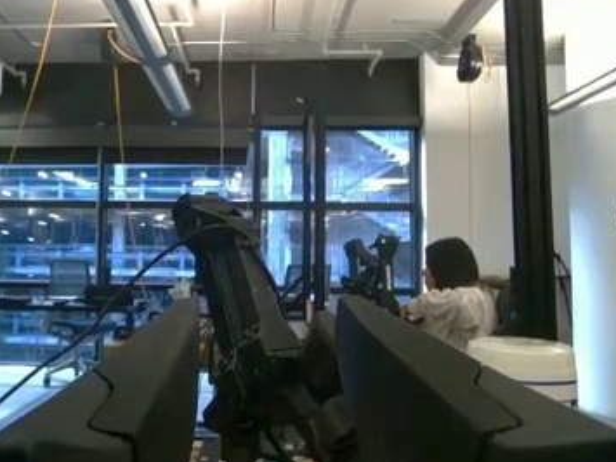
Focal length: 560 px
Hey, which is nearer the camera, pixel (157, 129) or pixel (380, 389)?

pixel (380, 389)

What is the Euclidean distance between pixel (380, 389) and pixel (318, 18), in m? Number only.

4.65

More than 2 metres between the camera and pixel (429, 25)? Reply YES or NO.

YES.

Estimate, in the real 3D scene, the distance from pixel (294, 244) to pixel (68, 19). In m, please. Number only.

2.62

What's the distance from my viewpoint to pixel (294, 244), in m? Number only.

4.97

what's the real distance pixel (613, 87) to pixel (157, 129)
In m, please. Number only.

3.56

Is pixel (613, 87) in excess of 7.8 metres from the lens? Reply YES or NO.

NO.

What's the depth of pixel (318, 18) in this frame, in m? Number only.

4.42

